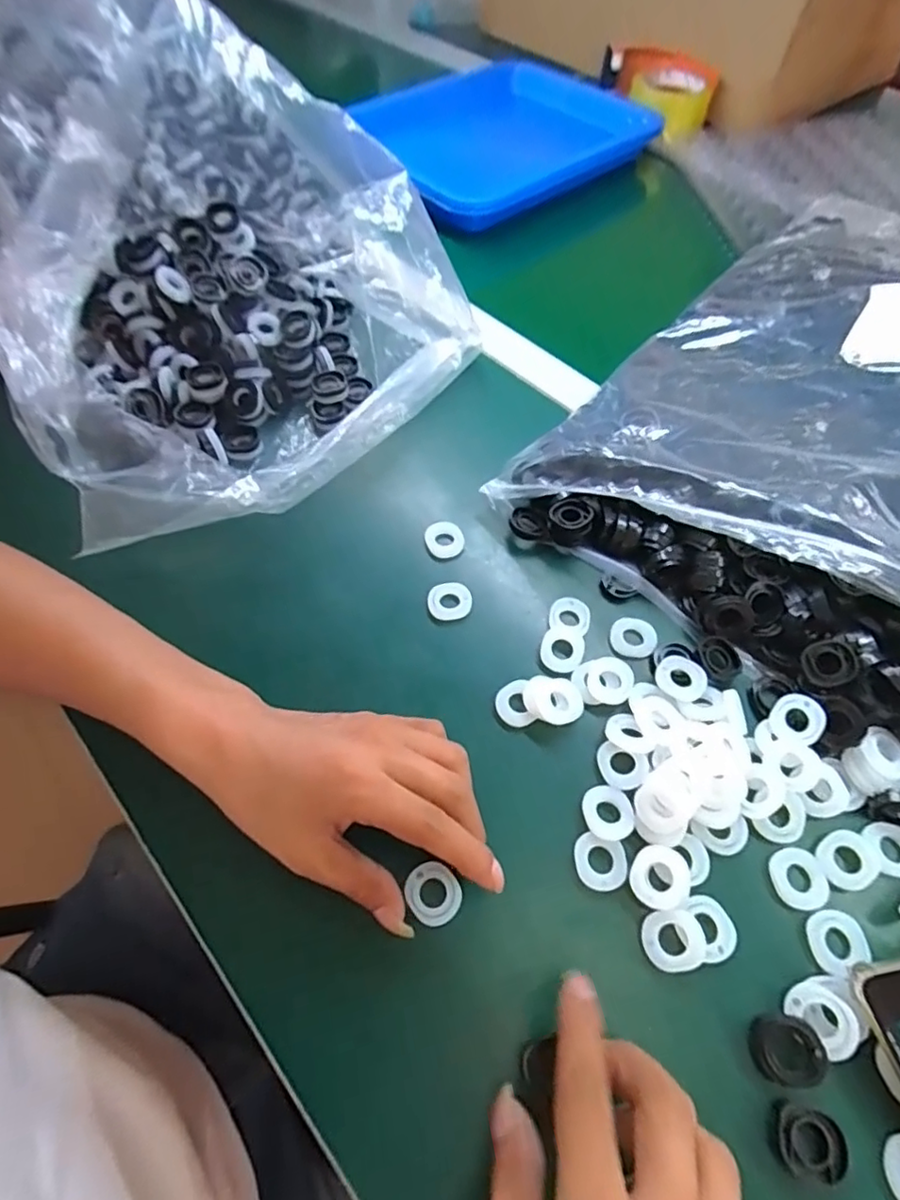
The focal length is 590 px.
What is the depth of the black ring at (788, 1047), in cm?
24.8
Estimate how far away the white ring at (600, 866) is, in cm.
28.9
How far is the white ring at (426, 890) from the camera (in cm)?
28.0
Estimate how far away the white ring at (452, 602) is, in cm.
36.8
